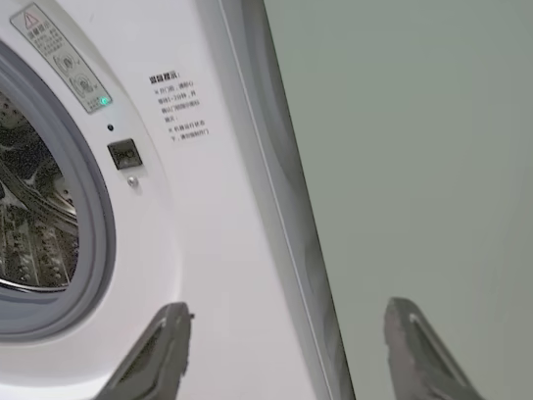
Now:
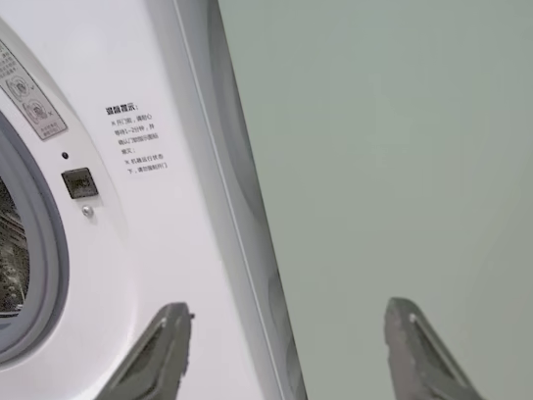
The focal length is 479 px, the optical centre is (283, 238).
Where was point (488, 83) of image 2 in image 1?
[523, 35]
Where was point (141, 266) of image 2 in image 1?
[184, 232]
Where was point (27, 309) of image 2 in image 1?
[77, 280]
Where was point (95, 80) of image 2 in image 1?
[138, 49]
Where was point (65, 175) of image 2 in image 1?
[110, 146]
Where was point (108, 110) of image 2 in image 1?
[151, 79]
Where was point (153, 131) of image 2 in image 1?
[194, 98]
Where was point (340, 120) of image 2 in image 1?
[375, 79]
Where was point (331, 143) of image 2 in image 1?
[367, 103]
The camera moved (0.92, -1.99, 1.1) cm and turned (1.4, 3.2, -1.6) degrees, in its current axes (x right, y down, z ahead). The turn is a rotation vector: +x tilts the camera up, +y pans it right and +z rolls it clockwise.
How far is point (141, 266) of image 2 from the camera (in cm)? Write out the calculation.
Match in image 1: (184, 232)
Lens distortion: small
Without the rotation = (184, 232) rotated by (-1.4, -3.2, 1.6) degrees = (156, 241)
Parallax in y = 241 - 266 = -25 px
Pixels from centre = 241 - 238 = 3 px
Depth = (focal length · move down - pixels from centre · move ahead) / parallax = (479 · (-1.99) - 3 · 1.1) / (-25) = (-953.21 - 3.3) / (-25) = -956.51 / (-25) = 38.3 cm
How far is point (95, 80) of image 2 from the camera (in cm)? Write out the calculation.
Match in image 1: (138, 49)
Lens distortion: small
Without the rotation = (138, 49) rotated by (-1.4, -3.2, 1.6) degrees = (115, 55)
Parallax in y = 55 - 80 = -25 px
Pixels from centre = 55 - 238 = -183 px
Depth = (focal length · move down - pixels from centre · move ahead) / parallax = (479 · (-1.99) - (-183) · 1.1) / (-25) = (-953.21 - (-201.3)) / (-25) = -751.91 / (-25) = 30.1 cm
